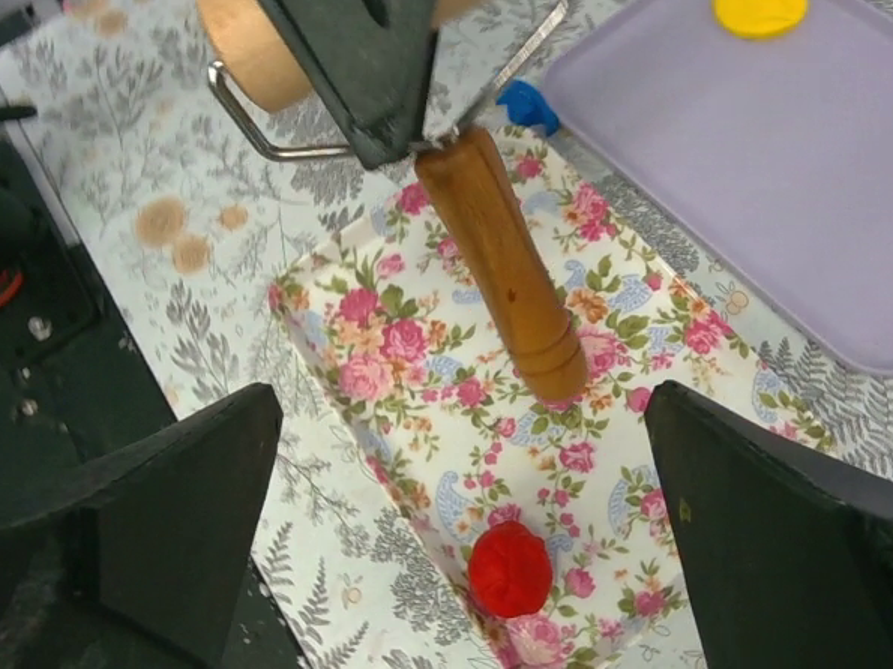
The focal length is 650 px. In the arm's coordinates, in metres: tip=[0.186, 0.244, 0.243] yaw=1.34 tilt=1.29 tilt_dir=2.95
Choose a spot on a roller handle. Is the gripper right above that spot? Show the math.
Roller handle: pixel (461, 170)
Spot straight below the gripper: (523, 516)
Offset right in the image: about -0.004 m
Offset up in the image: about 0.082 m
Image right, in the arm's axes = (cos(yaw), sin(yaw)) = (cos(1.34), sin(1.34)) = (0.229, 0.973)
Image up, in the arm's axes = (-sin(yaw), cos(yaw)) = (-0.973, 0.229)
Move = offset right * image right + offset up * image up = -0.004 * (0.229, 0.973) + 0.082 * (-0.973, 0.229) = (-0.081, 0.015) m
Target = tip + move = (0.186, 0.244) + (-0.081, 0.015) = (0.105, 0.259) m
Distance to move = sqrt((-0.081)^2 + 0.015^2) = 0.082 m
Lined up (within 0.02 m)? 0.082 >= 0.02, so no
